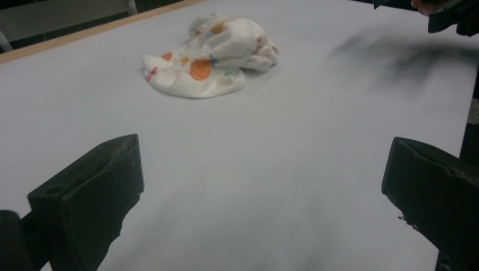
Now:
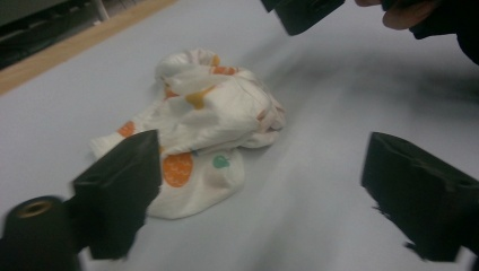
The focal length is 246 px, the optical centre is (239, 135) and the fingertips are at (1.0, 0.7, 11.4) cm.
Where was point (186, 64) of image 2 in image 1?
[212, 16]
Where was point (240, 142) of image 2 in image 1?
[243, 61]
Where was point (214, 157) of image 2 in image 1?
[225, 72]
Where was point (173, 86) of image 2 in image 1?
[201, 29]
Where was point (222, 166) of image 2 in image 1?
[230, 75]
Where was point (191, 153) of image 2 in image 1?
[211, 62]
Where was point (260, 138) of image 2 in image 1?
[257, 58]
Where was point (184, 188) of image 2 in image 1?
[203, 82]
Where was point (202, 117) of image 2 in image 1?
[220, 36]
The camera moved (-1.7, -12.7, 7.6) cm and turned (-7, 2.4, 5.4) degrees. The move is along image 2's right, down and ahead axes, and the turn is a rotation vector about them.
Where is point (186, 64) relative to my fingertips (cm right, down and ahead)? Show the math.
Match in image 1: (212, 16)
Lens distortion: small
Corrected for the turn = (212, 16) rotated by (7, -2.4, -5.4) degrees = (186, -21)
Disparity in y = -21 - 64 = -85 px
Pixels from centre = -21 - 135 = -156 px
Depth = (focal length * move down - pixels from centre * move ahead) / disparity = (246 * (-12.7) - (-156) * 7.6) / (-85) = (-3124.2 - (-1185.6)) / (-85) = -1938.6 / (-85) = 22.8 cm
Right of the camera = (x - centre x) * depth / focal length = (186 - 239) * 22.8 / 246 = -4.9 cm
Down from the camera = (y - centre y) * depth / focal length = (64 - 135) * 22.8 / 246 = -6.6 cm
From the fingertips = (right, down, depth) - fingertips = (-4.9, -6.6, 22.8) - (1.0, 0.7, 11.4) = (-5.9, -7.3, 11.4) cm
Would the fingertips close on that exact spot? no
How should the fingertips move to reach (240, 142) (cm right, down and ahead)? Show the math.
Match in image 1: (243, 61)
Lens distortion: small
Corrected for the turn = (243, 61) rotated by (7, -2.4, -5.4) degrees = (224, 27)
Disparity in y = 27 - 142 = -115 px
Pixels from centre = 27 - 135 = -108 px
Depth = (focal length * move down - pixels from centre * move ahead) / disparity = (246 * (-12.7) - (-108) * 7.6) / (-115) = (-3124.2 - (-820.8)) / (-115) = -2303.4 / (-115) = 20.0 cm
Right of the camera = (x - centre x) * depth / focal length = (240 - 239) * 20.0 / 246 = 0.1 cm
Down from the camera = (y - centre y) * depth / focal length = (142 - 135) * 20.0 / 246 = 0.6 cm
From the fingertips = (right, down, depth) - fingertips = (0.1, 0.6, 20.0) - (1.0, 0.7, 11.4) = (-0.9, -0.1, 8.6) cm
Would the fingertips close on that exact spot? no
